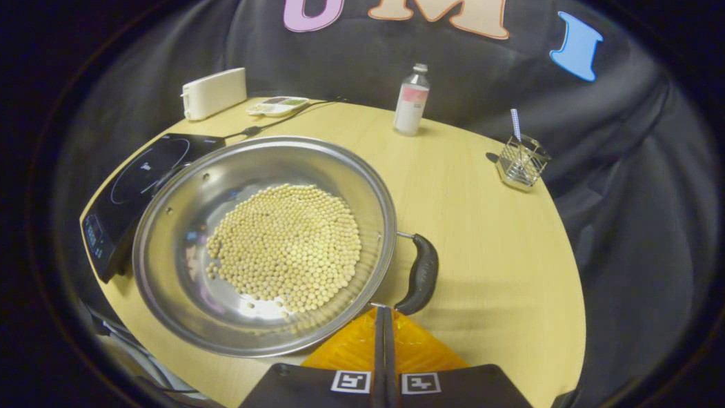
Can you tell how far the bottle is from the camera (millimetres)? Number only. 426
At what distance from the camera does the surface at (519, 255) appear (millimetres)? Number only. 245
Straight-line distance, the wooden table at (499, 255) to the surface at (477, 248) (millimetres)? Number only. 34
